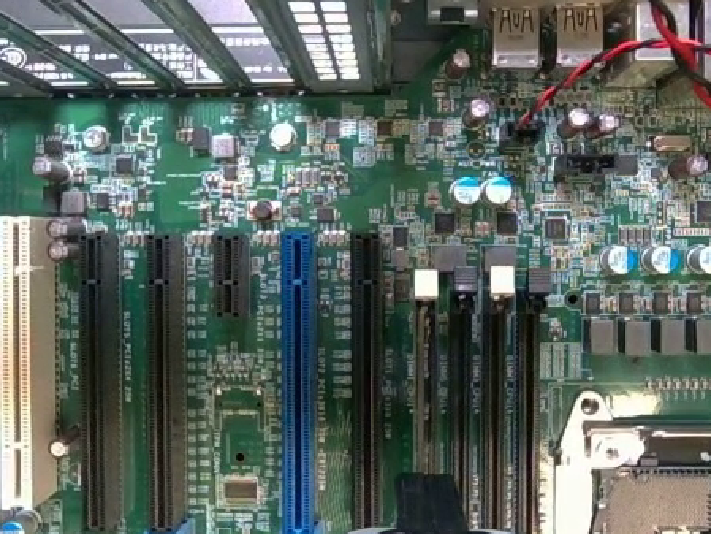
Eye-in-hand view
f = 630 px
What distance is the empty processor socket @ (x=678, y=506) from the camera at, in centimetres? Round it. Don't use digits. nineteen centimetres
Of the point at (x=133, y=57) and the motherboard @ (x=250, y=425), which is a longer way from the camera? the motherboard @ (x=250, y=425)
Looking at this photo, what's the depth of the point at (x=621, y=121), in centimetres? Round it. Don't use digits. nineteen centimetres
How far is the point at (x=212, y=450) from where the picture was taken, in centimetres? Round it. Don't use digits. twenty centimetres
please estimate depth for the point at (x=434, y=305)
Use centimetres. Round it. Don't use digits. nineteen centimetres
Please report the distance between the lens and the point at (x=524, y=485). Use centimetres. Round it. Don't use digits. nineteen centimetres
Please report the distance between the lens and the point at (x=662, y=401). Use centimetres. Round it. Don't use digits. nineteen centimetres
